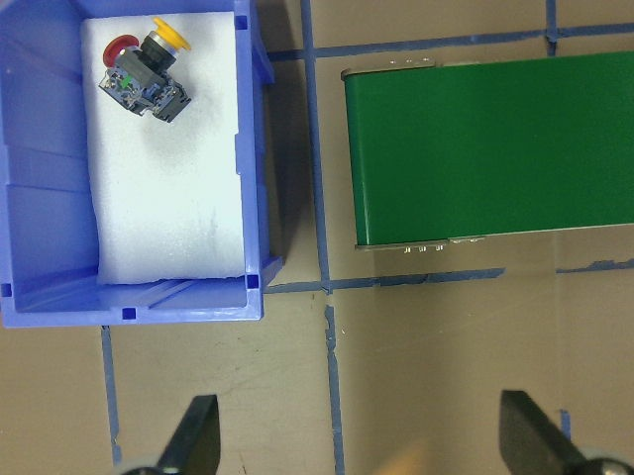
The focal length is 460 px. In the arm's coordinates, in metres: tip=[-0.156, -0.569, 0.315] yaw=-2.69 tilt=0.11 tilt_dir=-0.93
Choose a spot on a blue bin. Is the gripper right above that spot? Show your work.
Blue bin: at (50, 244)
Spot straight below the gripper: (340, 292)
Offset right in the image ≈ -0.250 m
Offset up in the image ≈ 0.056 m
Image right, in the arm's axes = (cos(yaw), sin(yaw)) = (cos(-2.69), sin(-2.69)) = (-0.900, -0.436)
Image up, in the arm's axes = (-sin(yaw), cos(yaw)) = (0.436, -0.900)
Move = offset right × image right + offset up × image up = -0.250 × (-0.900, -0.436) + 0.056 × (0.436, -0.900) = (0.249, 0.059) m
Goal = tip + move = (-0.156, -0.569) + (0.249, 0.059) = (0.093, -0.510) m
Length of the move = √(0.249² + 0.059²) = 0.256 m
Lined up (within 0.02 m)? 0.256 ≥ 0.02, so no
